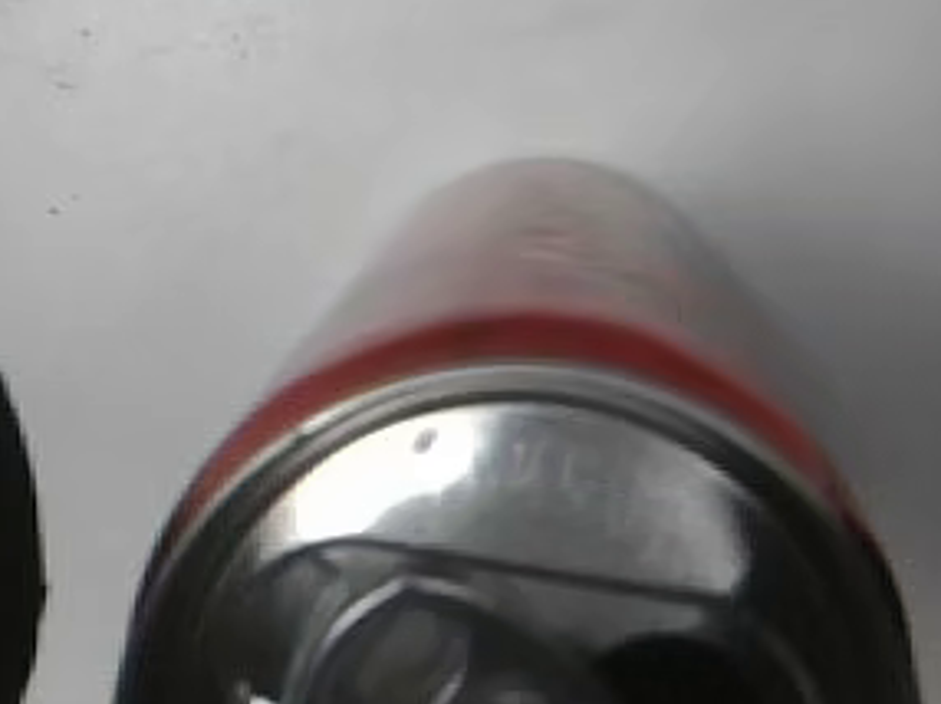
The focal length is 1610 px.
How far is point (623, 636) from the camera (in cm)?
10.8
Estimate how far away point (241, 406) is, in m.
0.252
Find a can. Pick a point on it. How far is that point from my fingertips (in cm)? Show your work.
Where the fingertips would meet: pixel (511, 496), depth ~ 12.1 cm
Can: pixel (514, 685), depth ~ 10.7 cm
Forward = object depth - fingertip depth = 10.7 - 12.1 = -1.4 cm
Right of the fingertips ~ 0.0 cm
Down from the fingertips ~ 1.0 cm
Distance = sqrt(forward**2 + right**2 + down**2) = sqrt((-1.4)**2 + 0.0**2 + 1.0**2) = 1.7 cm
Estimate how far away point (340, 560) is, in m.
0.108
